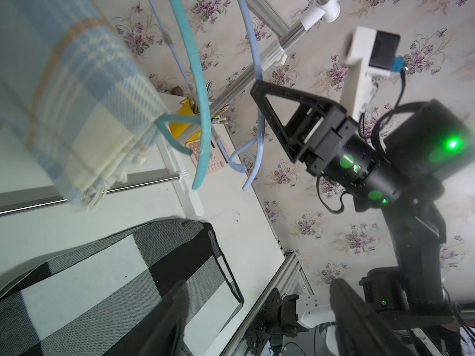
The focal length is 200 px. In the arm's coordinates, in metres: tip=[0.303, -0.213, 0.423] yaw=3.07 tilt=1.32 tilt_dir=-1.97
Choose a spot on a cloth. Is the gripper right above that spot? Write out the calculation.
Cloth: pixel (86, 295)
Going straight down, the gripper lands at: (43, 330)
Gap right in the picture: about 0.032 m
Gap up in the picture: about 0.046 m
Picture right, in the arm's axes = (cos(yaw), sin(yaw)) = (cos(3.07), sin(3.07)) = (-0.997, 0.072)
Picture up, in the arm's axes = (-sin(yaw), cos(yaw)) = (-0.072, -0.997)
Move = gap right * picture right + gap up * picture up = 0.032 * (-0.997, 0.072) + 0.046 * (-0.072, -0.997) = (-0.035, -0.044) m
New position = tip + move = (0.303, -0.213) + (-0.035, -0.044) = (0.268, -0.257) m
Distance to move = sqrt((-0.035)^2 + (-0.044)^2) = 0.056 m
Lined up (within 0.02 m)? 0.056 >= 0.02, so no
